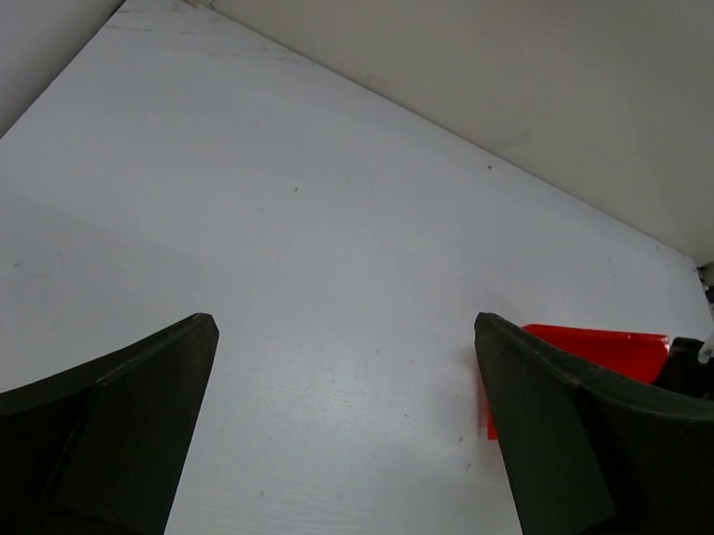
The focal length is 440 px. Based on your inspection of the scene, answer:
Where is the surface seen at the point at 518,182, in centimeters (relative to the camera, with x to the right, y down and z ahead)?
(27.1, -15.7, 74.5)

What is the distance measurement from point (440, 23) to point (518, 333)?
0.59m

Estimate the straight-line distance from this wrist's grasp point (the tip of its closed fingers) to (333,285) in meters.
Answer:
0.34

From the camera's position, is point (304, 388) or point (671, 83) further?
point (671, 83)

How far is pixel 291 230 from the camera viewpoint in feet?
1.65

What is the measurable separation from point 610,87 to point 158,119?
61.1 cm

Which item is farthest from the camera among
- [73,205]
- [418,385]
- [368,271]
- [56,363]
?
[368,271]

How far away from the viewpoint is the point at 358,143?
618 mm

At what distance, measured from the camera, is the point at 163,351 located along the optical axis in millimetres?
113

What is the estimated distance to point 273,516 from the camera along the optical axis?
0.37 meters

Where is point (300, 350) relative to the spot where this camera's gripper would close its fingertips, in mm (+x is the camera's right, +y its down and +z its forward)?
(-54, 62, 293)

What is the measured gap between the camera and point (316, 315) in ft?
1.53

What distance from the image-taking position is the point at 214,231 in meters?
0.46

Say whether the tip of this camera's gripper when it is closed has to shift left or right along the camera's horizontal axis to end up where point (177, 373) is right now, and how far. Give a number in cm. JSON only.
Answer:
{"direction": "left", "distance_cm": 4.5}

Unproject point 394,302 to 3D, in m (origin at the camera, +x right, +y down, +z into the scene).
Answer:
(0.041, 0.034, 0.520)

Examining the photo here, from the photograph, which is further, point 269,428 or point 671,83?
point 671,83

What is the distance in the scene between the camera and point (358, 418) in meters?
0.44

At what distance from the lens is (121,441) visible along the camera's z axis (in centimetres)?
9.4

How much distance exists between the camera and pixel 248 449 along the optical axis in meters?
0.38

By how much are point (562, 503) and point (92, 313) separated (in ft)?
1.30

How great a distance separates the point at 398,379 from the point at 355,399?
0.06m

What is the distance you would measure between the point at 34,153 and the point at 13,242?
0.10 m

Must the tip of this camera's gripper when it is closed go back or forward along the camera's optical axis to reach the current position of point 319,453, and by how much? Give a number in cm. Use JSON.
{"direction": "forward", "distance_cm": 25.6}

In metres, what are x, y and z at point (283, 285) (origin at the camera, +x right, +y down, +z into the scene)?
(-0.081, 0.013, 0.467)

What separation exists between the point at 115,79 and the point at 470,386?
0.54 m

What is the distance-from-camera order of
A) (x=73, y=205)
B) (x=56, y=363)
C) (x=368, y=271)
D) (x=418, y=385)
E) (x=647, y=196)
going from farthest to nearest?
(x=647, y=196), (x=368, y=271), (x=418, y=385), (x=73, y=205), (x=56, y=363)
